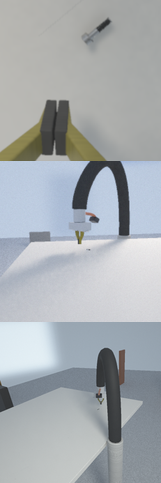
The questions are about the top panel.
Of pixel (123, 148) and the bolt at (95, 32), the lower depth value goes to the bolt at (95, 32).
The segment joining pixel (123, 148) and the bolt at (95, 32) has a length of 10.6 centimetres.
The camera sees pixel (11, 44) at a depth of 14.2 centimetres.
